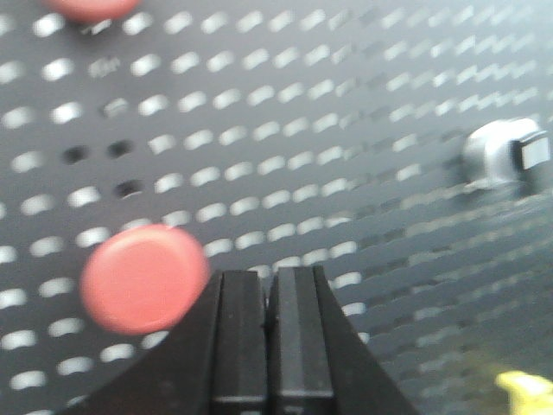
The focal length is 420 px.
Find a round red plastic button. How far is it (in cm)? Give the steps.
Pixel: (143, 277)
Opposite edges: (128, 230), (161, 328)
Span in pixels = sqrt((161 - 128)^2 + (328 - 230)^2) = 103 px
Physical span: about 3.9 cm
Depth = focal length * physical span / span in pixels = 420 * 3.9 / 103 = 15.9 cm
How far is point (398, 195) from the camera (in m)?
0.23
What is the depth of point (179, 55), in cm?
17.9
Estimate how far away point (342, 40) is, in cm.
20.8
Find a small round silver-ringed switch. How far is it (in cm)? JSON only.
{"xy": [506, 156], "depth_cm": 24.1}
